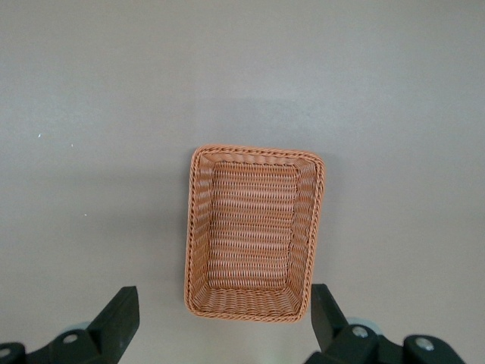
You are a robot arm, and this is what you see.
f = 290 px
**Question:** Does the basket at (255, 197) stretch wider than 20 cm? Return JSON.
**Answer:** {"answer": true}

